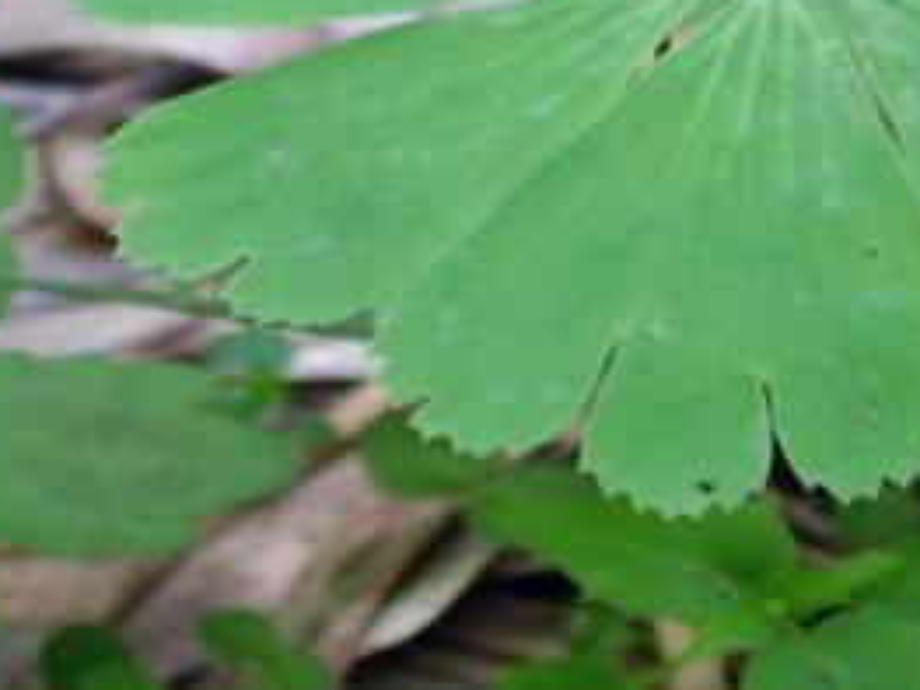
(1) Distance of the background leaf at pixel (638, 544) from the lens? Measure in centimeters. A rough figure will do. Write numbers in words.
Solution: Forty-two centimetres
